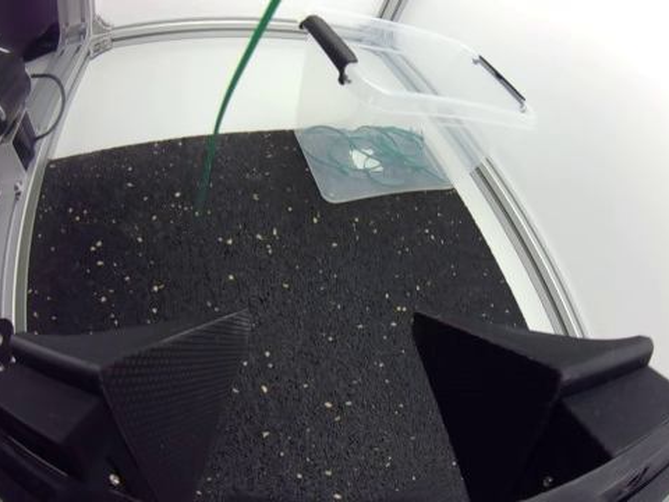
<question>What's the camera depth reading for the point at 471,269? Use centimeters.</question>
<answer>40 cm</answer>
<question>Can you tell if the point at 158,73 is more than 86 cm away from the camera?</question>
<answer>nope</answer>
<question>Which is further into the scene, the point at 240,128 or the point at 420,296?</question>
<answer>the point at 240,128</answer>
